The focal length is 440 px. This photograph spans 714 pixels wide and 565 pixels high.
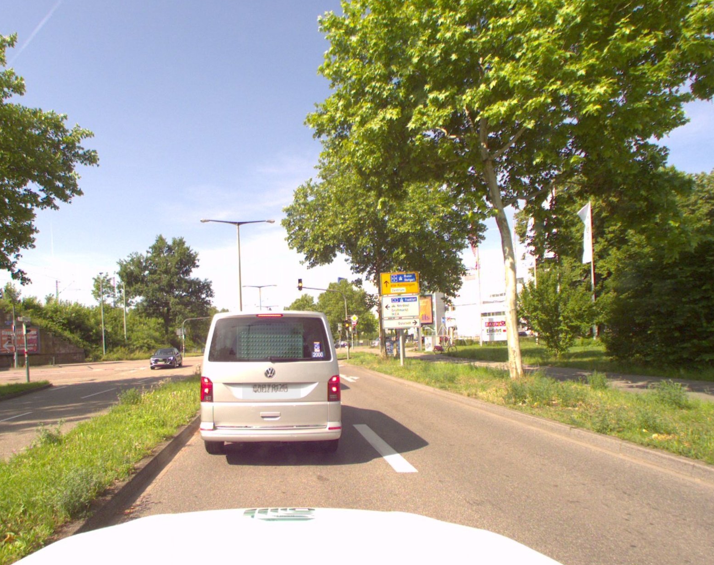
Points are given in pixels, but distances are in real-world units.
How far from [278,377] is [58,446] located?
3.00 metres

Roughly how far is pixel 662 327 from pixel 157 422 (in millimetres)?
16224

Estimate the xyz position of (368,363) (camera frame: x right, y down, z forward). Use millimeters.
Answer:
(468, 4646, 26013)

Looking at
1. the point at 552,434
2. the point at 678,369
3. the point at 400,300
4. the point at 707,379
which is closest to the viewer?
the point at 552,434

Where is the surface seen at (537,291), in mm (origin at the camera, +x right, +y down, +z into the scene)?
(8607, 619, 24282)

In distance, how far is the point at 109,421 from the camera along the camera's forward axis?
671 centimetres

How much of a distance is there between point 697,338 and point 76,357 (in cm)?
4981

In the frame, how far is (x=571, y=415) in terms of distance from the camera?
26.9ft

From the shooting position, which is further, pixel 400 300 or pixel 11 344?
pixel 11 344

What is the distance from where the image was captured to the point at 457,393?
11.9 metres

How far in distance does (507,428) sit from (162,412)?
5826 mm

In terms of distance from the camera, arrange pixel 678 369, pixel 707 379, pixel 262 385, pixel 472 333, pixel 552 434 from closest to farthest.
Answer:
1. pixel 262 385
2. pixel 552 434
3. pixel 707 379
4. pixel 678 369
5. pixel 472 333

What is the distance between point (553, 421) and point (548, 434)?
0.41 m

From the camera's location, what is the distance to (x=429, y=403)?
1103cm

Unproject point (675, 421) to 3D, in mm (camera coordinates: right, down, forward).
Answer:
(4695, 2137, 7559)

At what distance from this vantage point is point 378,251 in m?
25.2

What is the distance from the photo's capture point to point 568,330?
24824 millimetres

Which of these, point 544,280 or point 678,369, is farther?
point 544,280

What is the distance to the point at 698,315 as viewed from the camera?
15.8 metres

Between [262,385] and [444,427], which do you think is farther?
[444,427]

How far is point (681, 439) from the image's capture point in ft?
20.3

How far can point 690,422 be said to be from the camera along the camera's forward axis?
24.9 feet

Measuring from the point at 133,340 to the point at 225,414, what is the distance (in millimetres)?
56000
